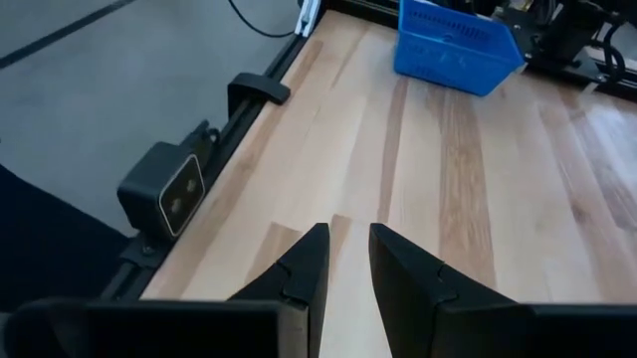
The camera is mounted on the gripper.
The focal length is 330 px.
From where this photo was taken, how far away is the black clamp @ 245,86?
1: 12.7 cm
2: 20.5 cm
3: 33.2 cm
3
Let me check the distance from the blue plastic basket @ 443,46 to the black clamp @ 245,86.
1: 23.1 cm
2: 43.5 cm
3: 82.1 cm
1
